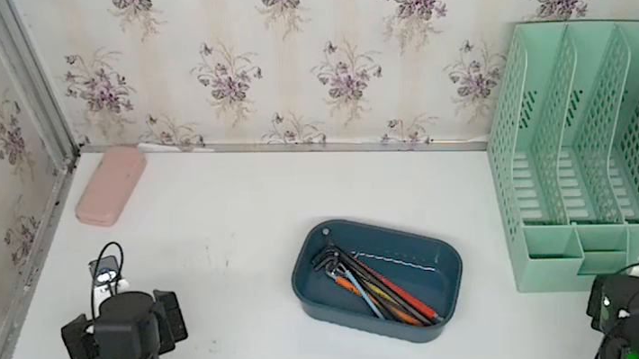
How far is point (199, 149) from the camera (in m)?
1.265
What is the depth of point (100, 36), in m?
1.089
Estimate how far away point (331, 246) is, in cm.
105.3
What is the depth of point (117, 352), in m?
0.680
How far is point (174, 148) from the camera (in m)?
1.264
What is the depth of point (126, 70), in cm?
114.0
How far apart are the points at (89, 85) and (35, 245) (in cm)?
29.5
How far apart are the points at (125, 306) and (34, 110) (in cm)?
62.0
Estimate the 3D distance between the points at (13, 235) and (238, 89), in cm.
45.0
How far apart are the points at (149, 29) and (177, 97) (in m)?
0.146
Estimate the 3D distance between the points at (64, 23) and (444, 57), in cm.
63.1
